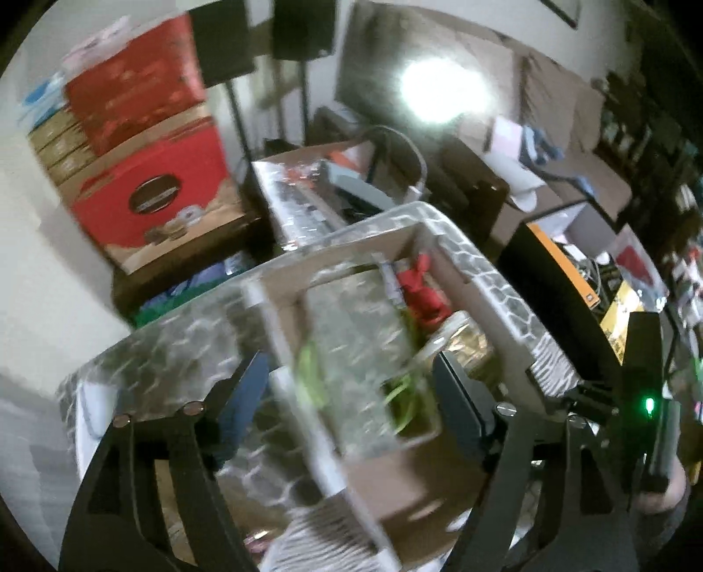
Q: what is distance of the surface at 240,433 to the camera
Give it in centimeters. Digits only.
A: 7.7
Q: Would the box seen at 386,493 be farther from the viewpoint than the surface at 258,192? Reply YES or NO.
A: NO.
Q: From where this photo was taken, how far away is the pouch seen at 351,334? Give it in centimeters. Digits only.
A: 22.7
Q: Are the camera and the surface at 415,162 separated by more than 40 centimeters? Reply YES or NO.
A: YES.
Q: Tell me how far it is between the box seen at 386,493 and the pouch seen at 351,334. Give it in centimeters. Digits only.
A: 14.3
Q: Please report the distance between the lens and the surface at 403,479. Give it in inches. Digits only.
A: 7.1
